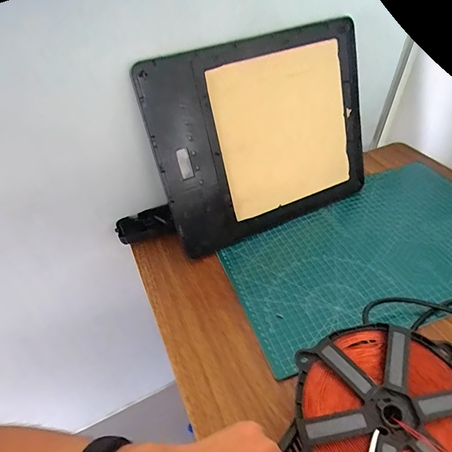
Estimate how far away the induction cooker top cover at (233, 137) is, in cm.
55.7
